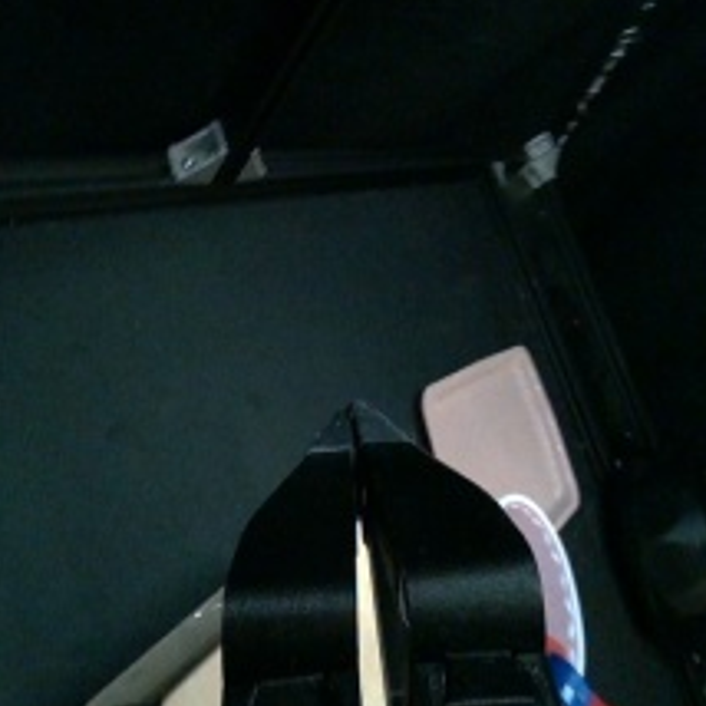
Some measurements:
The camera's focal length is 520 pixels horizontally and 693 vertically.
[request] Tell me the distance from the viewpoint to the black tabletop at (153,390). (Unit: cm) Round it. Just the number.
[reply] 29
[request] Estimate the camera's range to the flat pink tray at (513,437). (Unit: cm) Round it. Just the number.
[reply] 52
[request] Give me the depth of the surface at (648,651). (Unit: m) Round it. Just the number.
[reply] 0.57
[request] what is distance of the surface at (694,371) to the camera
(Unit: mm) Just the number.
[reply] 695
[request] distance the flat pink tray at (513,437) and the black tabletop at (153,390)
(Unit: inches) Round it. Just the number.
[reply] 14
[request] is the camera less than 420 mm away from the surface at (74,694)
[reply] yes
